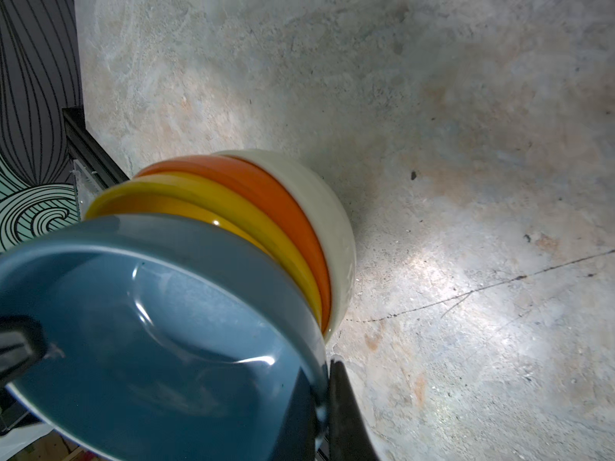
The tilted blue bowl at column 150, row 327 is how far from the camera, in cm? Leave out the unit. 13.1
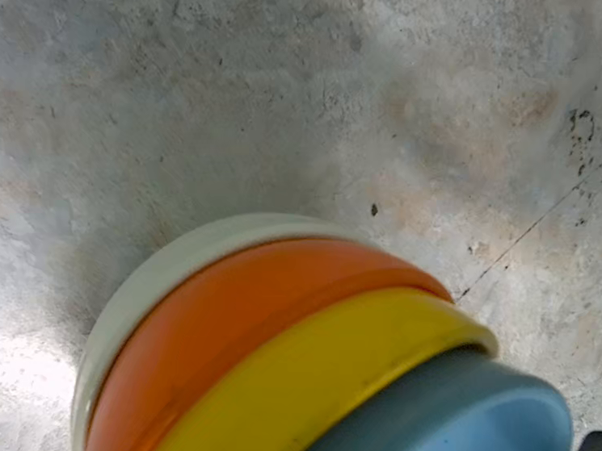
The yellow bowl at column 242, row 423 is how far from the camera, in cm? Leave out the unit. 10.1
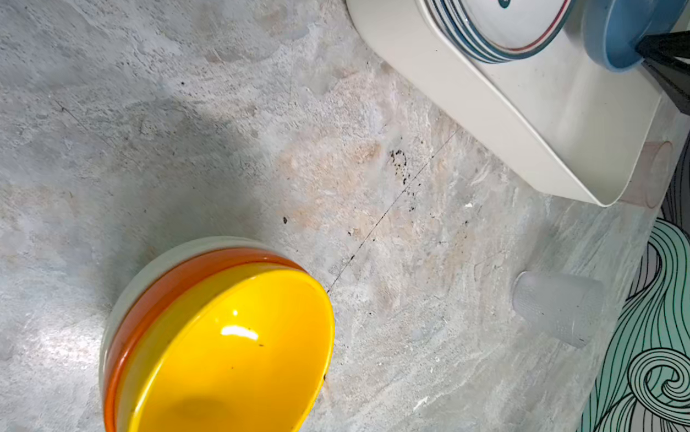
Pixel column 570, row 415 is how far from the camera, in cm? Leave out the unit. 65.7
